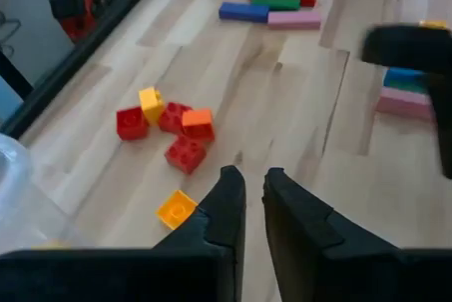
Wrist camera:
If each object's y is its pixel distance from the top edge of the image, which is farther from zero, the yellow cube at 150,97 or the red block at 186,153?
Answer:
the red block
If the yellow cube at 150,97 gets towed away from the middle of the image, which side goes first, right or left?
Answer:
left
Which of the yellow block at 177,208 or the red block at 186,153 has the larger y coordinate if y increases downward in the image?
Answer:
the yellow block
